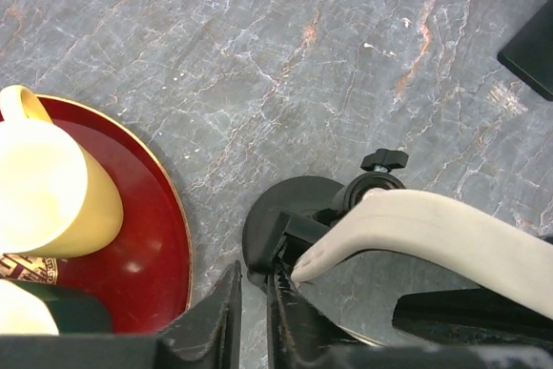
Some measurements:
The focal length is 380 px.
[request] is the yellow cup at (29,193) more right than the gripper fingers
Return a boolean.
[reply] false
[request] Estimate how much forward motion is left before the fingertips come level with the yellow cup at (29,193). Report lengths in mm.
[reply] 72
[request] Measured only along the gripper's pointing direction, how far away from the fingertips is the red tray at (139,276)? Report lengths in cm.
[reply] 8.4
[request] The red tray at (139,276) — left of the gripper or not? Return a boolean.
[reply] true
